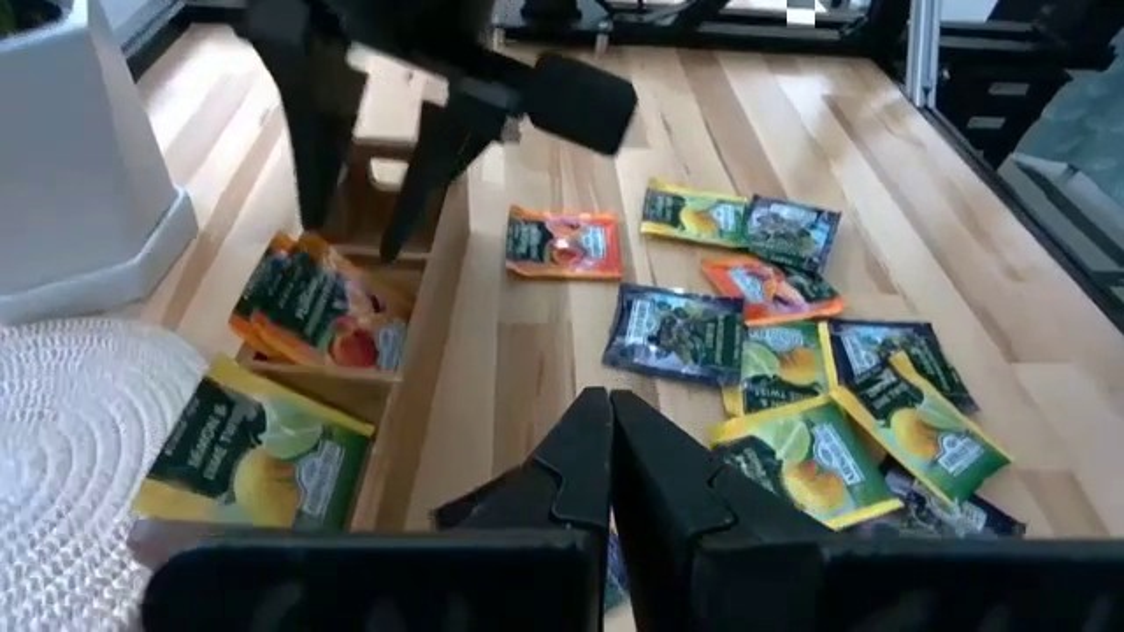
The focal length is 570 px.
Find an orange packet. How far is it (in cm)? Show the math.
Pixel: (564, 246)
Edges: (508, 240), (619, 246)
Size in the image = √((619 − 508)² + (246 − 240)²) = 111 px
Real size ≈ 7.4 cm
Distance = focal length × real size / size in the image = 570 × 7.4 / 111 = 38.0 cm
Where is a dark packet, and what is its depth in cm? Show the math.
Pixel: (791, 229)
Edges: (747, 223), (831, 244)
Size in the image = √((831 − 747)² + (244 − 223)²) = 87 px
Real size ≈ 5.8 cm
Distance = focal length × real size / size in the image = 570 × 5.8 / 87 = 38.0 cm
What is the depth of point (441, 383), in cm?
30.5
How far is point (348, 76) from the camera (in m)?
0.238
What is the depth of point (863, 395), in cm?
30.6
